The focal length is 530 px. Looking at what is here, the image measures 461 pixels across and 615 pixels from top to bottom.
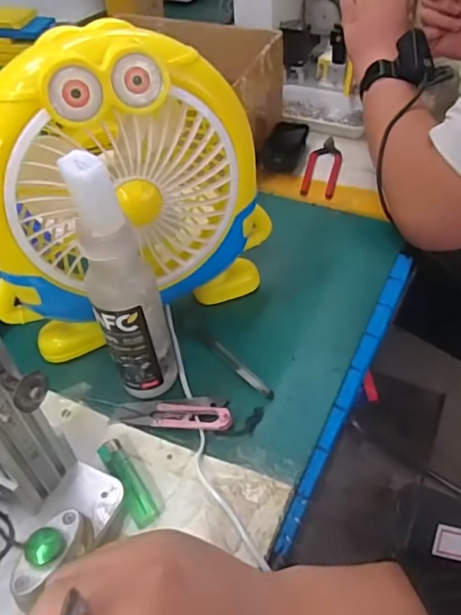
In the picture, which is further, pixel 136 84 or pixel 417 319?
pixel 417 319

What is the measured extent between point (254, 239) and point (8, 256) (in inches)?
9.08

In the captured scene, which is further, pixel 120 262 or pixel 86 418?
pixel 86 418

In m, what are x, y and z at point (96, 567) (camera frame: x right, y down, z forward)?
(-0.059, 0.116, 0.243)

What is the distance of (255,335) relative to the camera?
53.2cm

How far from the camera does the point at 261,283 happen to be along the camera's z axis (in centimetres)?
57.6

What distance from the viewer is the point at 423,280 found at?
830 millimetres

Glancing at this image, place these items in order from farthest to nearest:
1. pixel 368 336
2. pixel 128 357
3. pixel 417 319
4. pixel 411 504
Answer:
pixel 417 319
pixel 368 336
pixel 128 357
pixel 411 504

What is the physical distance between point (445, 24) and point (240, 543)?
2.431ft

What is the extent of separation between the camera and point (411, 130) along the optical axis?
569 mm

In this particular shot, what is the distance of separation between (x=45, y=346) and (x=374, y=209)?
0.415 metres

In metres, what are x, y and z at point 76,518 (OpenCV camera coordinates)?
(-0.104, 0.143, 0.369)

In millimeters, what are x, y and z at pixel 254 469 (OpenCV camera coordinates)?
(19, 126, 416)

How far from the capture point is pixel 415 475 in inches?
45.69

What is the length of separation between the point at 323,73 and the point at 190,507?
0.716 m

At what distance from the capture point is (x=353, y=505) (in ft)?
3.640

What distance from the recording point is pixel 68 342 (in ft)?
1.723

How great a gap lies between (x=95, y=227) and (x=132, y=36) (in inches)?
5.85

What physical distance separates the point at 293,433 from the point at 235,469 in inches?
2.22

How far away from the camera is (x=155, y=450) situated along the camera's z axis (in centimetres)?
44.8

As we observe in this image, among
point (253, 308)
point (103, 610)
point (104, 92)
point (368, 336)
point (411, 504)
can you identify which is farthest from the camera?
point (253, 308)

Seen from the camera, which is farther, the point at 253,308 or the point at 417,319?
the point at 417,319

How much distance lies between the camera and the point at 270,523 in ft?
1.273
